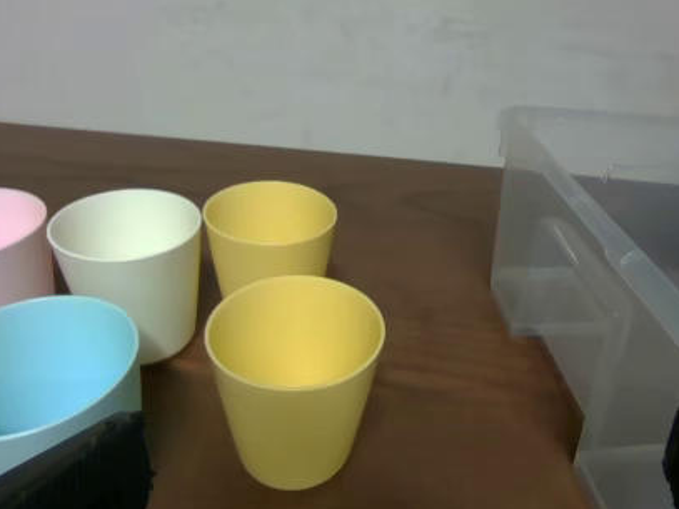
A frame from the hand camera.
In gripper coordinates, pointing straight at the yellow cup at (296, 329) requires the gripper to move down.
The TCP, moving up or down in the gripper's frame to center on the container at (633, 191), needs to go 3 in down.
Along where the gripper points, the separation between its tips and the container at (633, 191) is 12 in.
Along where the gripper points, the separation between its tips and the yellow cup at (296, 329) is 6 in.
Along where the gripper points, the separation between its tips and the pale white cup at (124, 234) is 9 in.
